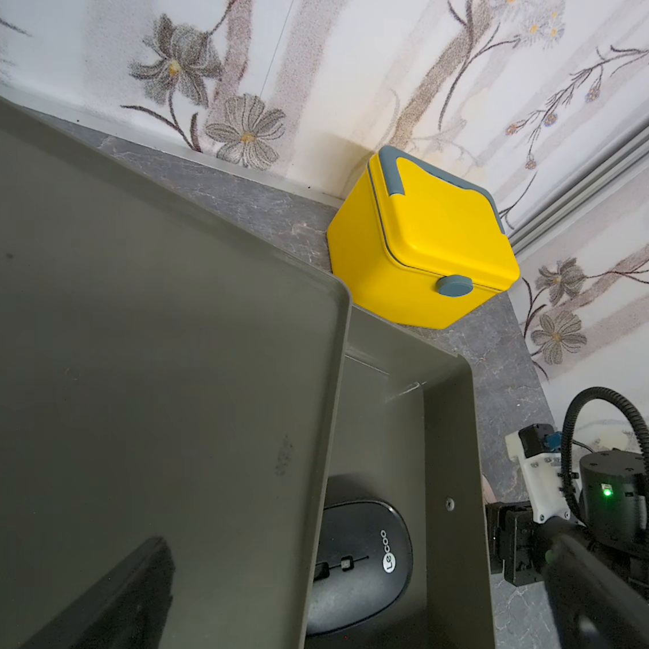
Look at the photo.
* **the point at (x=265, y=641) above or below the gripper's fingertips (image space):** Below.
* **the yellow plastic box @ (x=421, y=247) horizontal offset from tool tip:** Right by 73 millimetres.
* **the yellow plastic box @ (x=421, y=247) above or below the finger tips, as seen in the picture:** Above.
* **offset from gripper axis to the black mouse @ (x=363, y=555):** Right by 5 millimetres / down by 108 millimetres.
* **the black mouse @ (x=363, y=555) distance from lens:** 213 millimetres.
